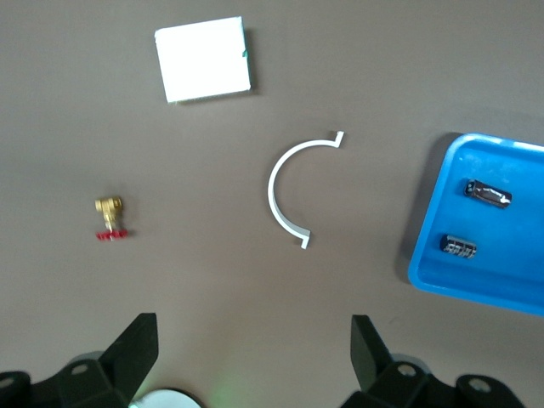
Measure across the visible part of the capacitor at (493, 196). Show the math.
Real size ≈ 6.9 cm
Edge pixels: (466, 186), (510, 202)
Size in the image = sqrt((510 - 466)^2 + (202 - 186)^2) = 47 px
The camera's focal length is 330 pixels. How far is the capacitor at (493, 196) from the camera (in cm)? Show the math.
Depth = focal length * real size / size in the image = 330 * 6.9 / 47 = 48.4 cm
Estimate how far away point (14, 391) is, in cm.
9.4
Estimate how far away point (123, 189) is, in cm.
58.0
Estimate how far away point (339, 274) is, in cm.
58.6
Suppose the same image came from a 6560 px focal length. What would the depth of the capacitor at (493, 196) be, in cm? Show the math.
Depth = focal length * real size / size in the image = 6560 * 6.9 / 47 = 963.1 cm
